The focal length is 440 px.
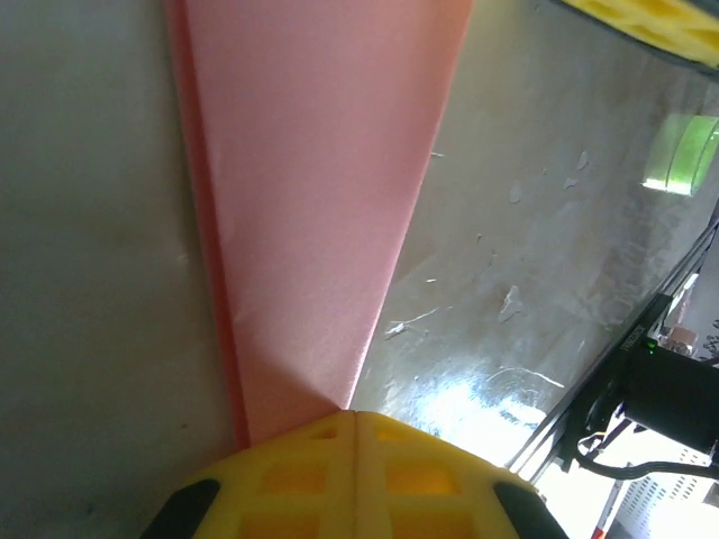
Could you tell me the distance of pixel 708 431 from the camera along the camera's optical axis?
0.958 feet

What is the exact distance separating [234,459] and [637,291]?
0.326 meters

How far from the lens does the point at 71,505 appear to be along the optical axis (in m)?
0.061

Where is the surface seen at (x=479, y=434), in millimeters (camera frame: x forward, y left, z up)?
(172, -50, -63)

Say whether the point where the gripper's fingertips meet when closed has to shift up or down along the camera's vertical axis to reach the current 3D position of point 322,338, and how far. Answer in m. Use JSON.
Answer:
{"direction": "up", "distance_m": 0.022}

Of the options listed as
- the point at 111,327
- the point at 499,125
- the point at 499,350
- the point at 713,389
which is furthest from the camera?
the point at 713,389

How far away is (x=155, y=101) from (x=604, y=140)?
0.164 metres

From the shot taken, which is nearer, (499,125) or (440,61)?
(440,61)

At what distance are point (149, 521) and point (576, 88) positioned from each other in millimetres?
151

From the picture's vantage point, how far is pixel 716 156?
35.8 cm

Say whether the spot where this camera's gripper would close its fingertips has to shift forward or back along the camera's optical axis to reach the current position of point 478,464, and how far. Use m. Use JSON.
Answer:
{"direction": "back", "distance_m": 0.024}

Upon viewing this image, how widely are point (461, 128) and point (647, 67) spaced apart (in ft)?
0.411

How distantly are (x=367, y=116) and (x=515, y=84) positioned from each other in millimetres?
52

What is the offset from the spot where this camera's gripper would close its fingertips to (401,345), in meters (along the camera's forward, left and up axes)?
(0.016, -0.011, 0.016)

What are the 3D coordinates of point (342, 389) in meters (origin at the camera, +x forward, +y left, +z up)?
(0.093, 0.002, -0.024)

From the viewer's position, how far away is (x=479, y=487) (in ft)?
0.206

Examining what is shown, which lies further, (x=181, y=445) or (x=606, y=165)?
(x=606, y=165)

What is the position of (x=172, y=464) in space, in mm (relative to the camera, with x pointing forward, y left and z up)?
(71, 29, -31)

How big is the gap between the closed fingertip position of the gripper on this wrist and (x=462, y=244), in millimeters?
54

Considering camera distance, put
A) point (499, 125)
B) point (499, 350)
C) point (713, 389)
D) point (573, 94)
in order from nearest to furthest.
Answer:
point (499, 125)
point (573, 94)
point (499, 350)
point (713, 389)

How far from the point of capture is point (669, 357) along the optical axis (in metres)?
0.324

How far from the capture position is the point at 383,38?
0.232 feet

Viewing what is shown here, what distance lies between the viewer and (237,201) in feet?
0.205

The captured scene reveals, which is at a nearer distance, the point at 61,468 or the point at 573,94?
the point at 61,468

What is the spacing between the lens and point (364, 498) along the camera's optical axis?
0.060 meters

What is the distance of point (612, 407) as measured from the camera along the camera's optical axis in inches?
12.44

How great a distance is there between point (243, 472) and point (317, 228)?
4.0 cm
